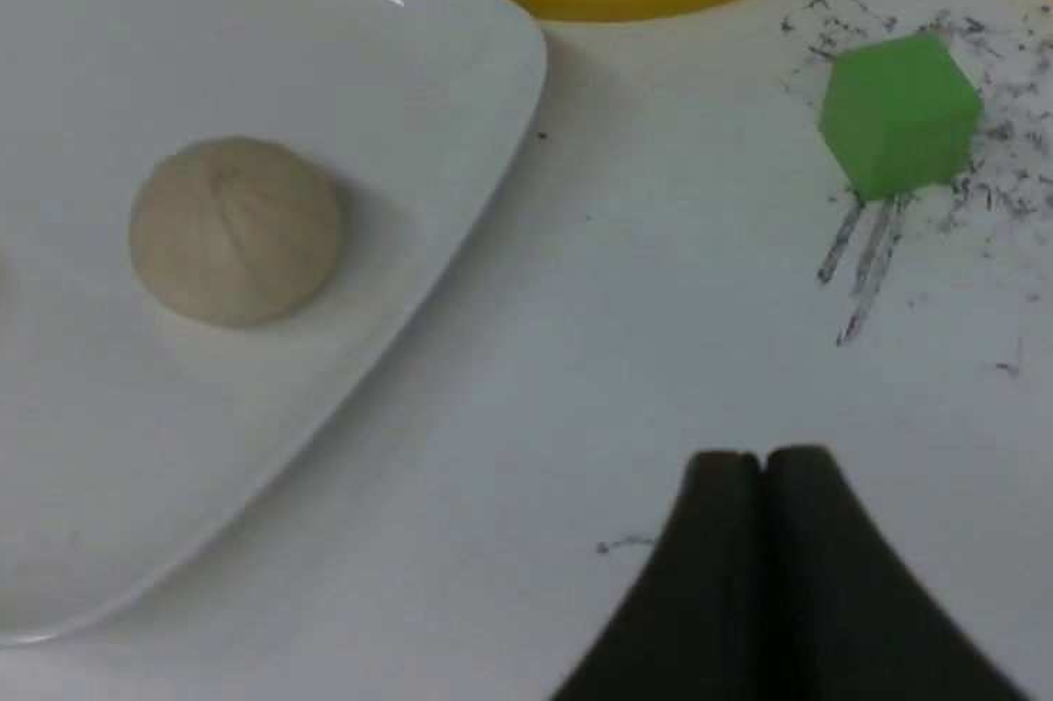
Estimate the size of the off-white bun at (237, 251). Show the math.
Actual span ≈ 5.0 cm
Edge pixels: (237, 137), (237, 326)
Apparent span = 326 − 137 = 189 px
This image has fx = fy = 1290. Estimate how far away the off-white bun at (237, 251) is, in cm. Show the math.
Distance from the camera = focal length × actual span ÷ apparent span = 1290 × 5.0 ÷ 189 = 34.1 cm
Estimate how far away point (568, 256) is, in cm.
37.9
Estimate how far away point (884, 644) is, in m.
0.082
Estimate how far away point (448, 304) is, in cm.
36.4
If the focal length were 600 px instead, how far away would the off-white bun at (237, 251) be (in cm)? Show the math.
Distance from the camera = focal length × actual span ÷ apparent span = 600 × 5.0 ÷ 189 = 15.9 cm
